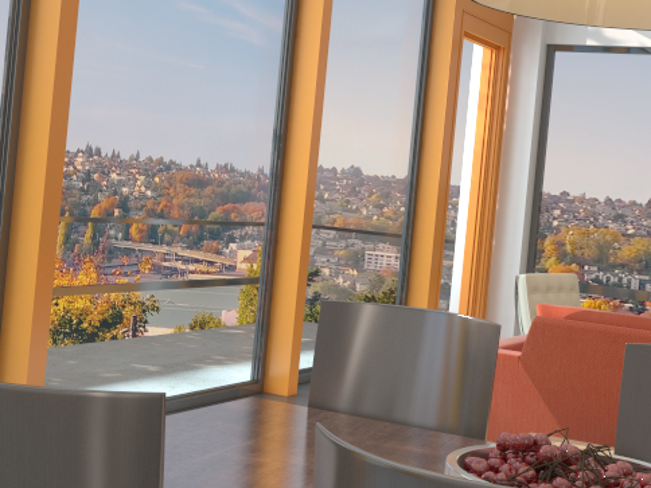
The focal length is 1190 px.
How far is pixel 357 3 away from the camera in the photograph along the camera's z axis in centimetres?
766

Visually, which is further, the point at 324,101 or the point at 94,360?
the point at 324,101

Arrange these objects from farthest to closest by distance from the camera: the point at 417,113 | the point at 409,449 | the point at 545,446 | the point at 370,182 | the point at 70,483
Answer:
the point at 417,113 → the point at 370,182 → the point at 409,449 → the point at 545,446 → the point at 70,483

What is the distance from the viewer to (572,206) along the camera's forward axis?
9.72 m

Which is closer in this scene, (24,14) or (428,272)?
(24,14)

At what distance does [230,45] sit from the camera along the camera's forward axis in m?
6.43

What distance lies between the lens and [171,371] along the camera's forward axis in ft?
20.6

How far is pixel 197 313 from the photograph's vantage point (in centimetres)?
643

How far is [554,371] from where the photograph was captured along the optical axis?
15.6 feet

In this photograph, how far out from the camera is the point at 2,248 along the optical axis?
5045 mm

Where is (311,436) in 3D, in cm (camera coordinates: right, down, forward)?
(-3, 41, 259)

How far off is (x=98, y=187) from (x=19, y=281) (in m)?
0.73

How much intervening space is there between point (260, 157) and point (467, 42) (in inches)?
116

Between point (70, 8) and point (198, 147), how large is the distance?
4.64 ft

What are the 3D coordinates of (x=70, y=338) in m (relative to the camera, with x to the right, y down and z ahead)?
(-1.17, 0.43, 5.54)

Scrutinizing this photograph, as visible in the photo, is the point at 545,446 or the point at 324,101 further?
the point at 324,101

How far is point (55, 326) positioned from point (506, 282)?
16.8ft

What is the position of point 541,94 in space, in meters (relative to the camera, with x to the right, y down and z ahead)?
(1.79, -1.24, 9.78)

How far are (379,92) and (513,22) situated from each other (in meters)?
2.13

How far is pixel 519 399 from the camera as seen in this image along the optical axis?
4.86m

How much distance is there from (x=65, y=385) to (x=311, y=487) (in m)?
3.59

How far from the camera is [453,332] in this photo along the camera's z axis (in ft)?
9.58

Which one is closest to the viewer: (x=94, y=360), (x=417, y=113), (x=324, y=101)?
(x=94, y=360)
